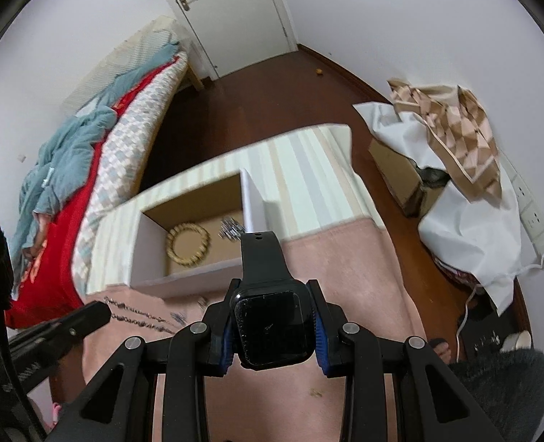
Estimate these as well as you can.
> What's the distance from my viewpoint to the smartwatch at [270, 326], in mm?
81 mm
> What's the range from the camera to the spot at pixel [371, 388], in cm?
4.5 cm
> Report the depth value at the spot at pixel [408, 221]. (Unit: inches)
25.6 in
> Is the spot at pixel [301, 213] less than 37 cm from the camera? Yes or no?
Yes
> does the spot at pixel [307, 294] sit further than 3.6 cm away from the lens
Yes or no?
Yes
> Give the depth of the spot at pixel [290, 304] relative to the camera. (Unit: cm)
8.4 cm
